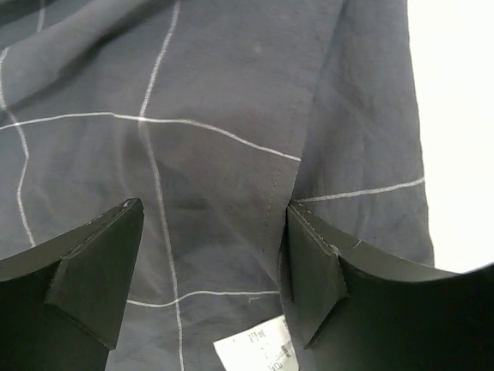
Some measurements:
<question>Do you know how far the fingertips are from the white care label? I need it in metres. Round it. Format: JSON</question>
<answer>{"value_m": 0.09}</answer>
